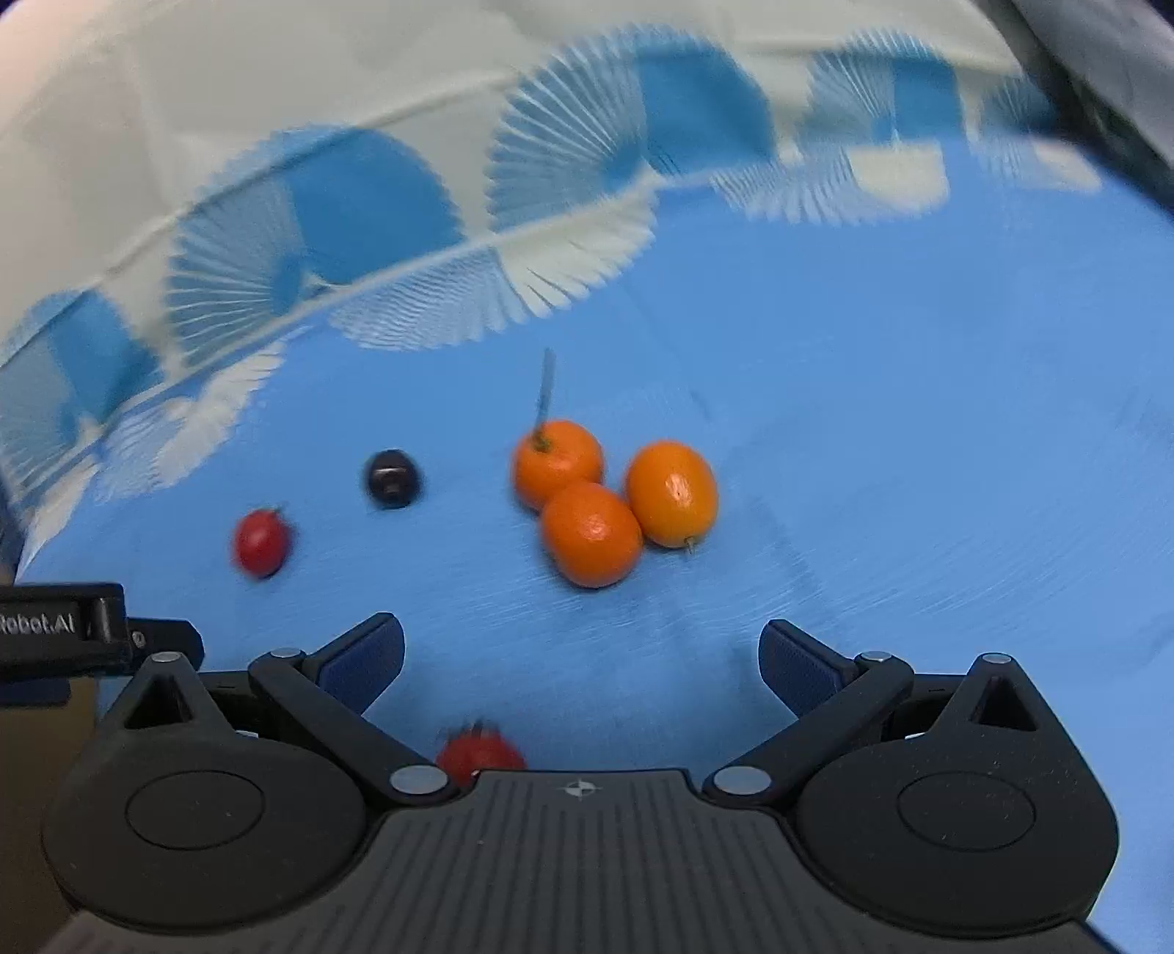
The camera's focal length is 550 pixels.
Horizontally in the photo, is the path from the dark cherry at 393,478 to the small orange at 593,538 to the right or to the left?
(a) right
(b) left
a
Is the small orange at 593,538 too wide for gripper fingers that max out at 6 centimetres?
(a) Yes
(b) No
b
